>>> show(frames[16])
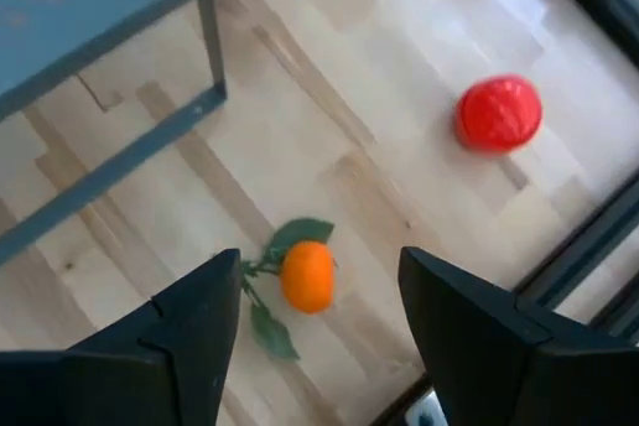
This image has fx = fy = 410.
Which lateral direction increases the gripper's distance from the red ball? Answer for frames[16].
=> left
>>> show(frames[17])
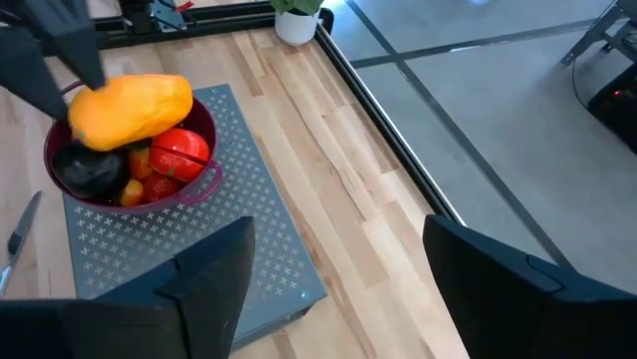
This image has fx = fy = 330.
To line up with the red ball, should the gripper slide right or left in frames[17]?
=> left
